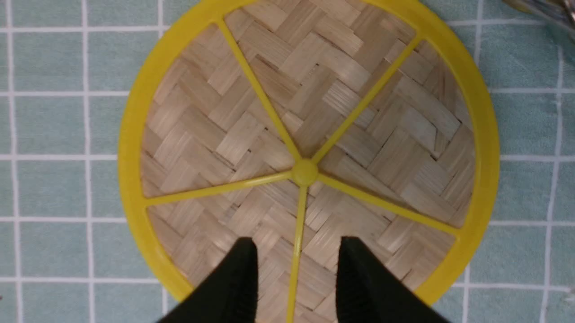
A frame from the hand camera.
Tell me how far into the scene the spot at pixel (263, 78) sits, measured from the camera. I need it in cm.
21.9 cm from the camera.

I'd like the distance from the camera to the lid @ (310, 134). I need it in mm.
It's roughly 215 mm from the lens.

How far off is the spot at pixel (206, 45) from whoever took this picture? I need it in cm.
Depth: 22.6 cm.

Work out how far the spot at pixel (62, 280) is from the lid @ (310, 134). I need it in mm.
It's about 184 mm.

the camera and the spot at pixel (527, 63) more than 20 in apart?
no

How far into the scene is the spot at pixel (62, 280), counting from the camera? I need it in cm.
I'd estimate 25.9 cm.

